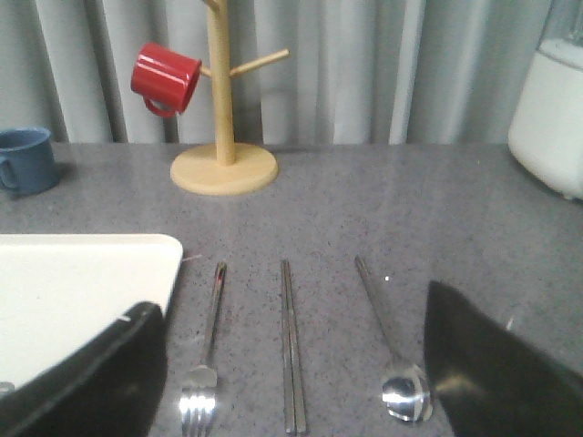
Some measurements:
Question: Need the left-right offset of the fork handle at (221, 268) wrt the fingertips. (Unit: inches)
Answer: Roughly 2.8 inches left.

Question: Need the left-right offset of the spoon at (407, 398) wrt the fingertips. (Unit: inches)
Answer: Roughly 3.2 inches right.

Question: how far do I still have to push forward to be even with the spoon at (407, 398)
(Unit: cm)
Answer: 16.3 centimetres or so.

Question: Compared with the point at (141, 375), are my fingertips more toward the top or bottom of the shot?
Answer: The fingertips are nearer the top of the shot than the point at (141, 375).

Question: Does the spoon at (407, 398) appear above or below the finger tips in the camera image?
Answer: The spoon at (407, 398) appears below the finger tips in the camera image.

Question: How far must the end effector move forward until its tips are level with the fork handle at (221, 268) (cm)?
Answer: Approx. 30.0 centimetres.

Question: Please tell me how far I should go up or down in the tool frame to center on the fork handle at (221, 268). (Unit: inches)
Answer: The gripper should go 5.6 inches down.

